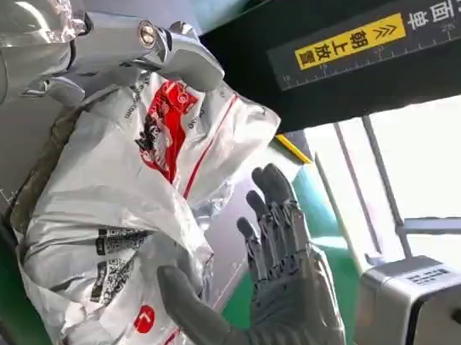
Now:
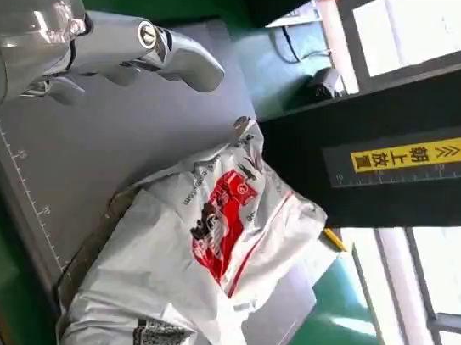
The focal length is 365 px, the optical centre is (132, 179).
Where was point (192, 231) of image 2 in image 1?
[137, 142]
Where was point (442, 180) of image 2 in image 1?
[383, 62]
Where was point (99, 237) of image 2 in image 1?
[46, 165]
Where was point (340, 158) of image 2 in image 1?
[285, 59]
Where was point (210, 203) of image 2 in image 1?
[150, 115]
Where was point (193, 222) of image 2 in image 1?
[136, 134]
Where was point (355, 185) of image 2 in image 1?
[302, 83]
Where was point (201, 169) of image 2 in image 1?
[138, 84]
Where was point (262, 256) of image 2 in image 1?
[213, 163]
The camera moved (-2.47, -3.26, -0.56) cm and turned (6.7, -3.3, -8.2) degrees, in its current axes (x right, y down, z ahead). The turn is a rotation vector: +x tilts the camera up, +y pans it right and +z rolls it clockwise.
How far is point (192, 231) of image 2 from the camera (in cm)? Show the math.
Same point in image 1: (137, 142)
Lens distortion: small
Without the rotation = (137, 142) rotated by (-6.7, 3.3, 8.2) degrees = (160, 187)
Shift in y = 187 - 231 = -44 px
Pixels from centre = 187 - 179 = 8 px
Depth = (focal length × move down - pixels from centre × move ahead) / shift = (365 × (-3.26) - 8 × (-0.56)) / (-44) = (-1189.9 - (-4.48)) / (-44) = -1185.42 / (-44) = 26.9 cm
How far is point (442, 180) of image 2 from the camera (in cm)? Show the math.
Same point in image 1: (383, 62)
Lens distortion: too large to triangulate
Depth by eye ≈ 30.8 cm
